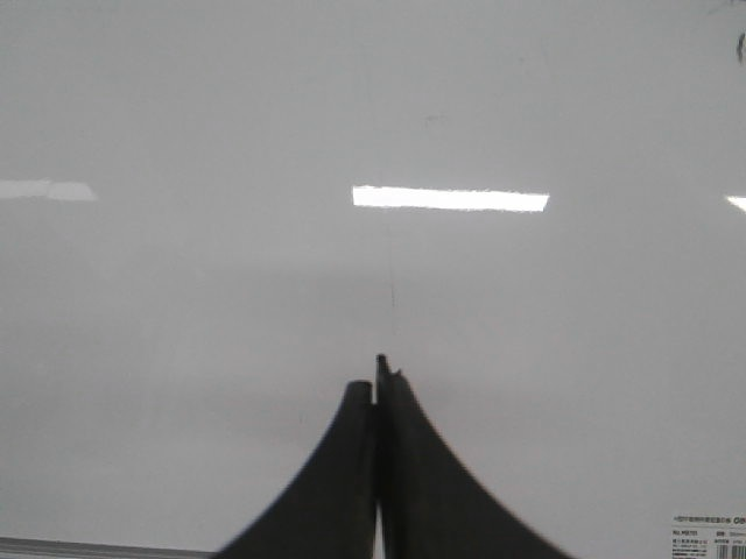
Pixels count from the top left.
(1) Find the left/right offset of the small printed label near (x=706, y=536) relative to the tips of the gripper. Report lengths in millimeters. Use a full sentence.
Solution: The left-right offset of the small printed label near (x=706, y=536) with respect to the end effector is 168 mm to the right.
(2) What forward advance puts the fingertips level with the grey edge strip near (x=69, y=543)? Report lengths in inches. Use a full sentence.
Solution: Along the gripper's pointing direction, the grey edge strip near (x=69, y=543) lies ahead of the fingertips by 6.0 in.
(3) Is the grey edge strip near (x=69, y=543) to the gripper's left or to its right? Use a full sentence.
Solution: In the photo, the grey edge strip near (x=69, y=543) is found to the left of the gripper.
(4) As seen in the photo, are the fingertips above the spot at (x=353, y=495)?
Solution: Yep.
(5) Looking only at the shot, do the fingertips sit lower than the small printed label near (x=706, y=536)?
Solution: Nope.
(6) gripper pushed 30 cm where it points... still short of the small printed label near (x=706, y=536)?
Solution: nope
